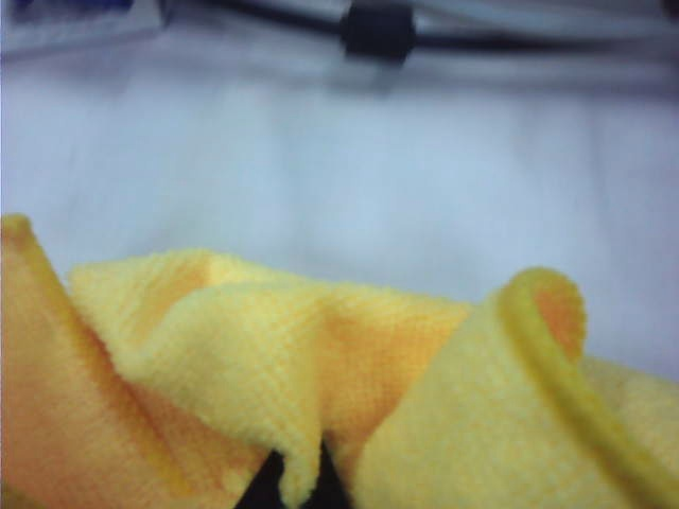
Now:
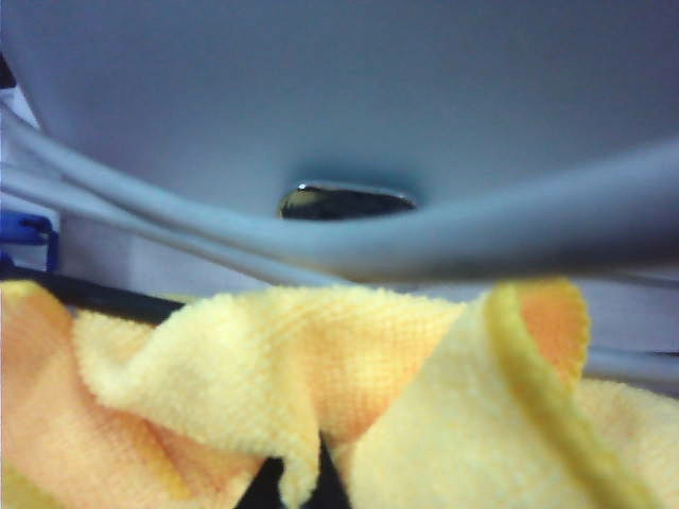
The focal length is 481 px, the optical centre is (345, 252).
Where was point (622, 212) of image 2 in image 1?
out of view
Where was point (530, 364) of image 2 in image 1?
moved
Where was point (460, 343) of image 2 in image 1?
moved
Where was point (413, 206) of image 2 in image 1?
out of view
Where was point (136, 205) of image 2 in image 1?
out of view
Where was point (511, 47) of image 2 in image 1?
out of view
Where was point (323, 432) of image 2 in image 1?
moved
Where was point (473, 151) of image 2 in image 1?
out of view
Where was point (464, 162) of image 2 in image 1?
out of view
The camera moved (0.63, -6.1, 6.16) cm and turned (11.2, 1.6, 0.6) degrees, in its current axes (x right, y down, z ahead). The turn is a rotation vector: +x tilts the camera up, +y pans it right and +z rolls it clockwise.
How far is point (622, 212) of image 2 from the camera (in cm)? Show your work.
In image 1: out of view, so can't triangulate
Depth by eye ≈ 11.7 cm
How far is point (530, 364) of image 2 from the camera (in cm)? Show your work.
In image 1: it moved, so can't triangulate
Depth by eye ≈ 7.8 cm
